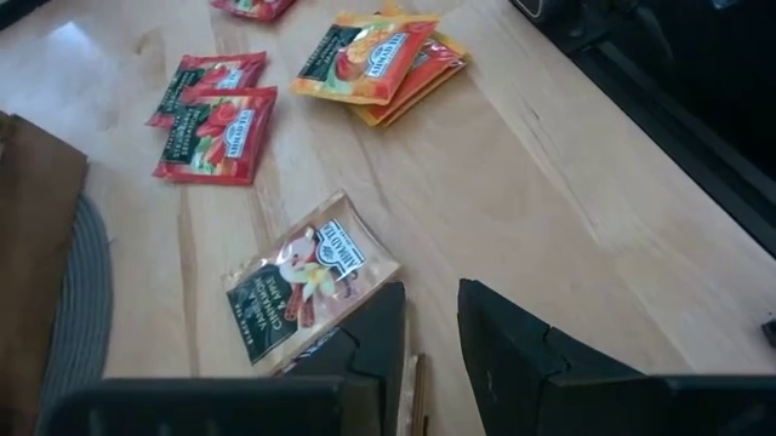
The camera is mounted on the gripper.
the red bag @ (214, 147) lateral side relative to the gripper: left
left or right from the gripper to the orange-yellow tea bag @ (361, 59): left
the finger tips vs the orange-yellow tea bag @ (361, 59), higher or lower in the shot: lower
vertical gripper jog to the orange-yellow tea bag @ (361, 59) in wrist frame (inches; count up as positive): 2.6
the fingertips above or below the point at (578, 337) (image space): above
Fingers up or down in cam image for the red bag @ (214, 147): up
